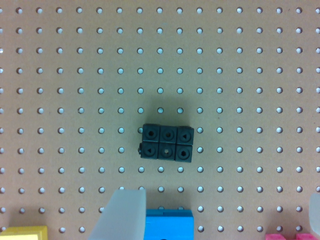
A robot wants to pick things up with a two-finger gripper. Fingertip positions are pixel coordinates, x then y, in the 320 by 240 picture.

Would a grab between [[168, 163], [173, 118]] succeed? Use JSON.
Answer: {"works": true}

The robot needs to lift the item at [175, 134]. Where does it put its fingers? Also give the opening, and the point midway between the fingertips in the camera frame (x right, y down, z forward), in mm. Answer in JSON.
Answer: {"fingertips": [[163, 165], [168, 116]], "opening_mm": 62, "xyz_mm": [6, 27, 382]}

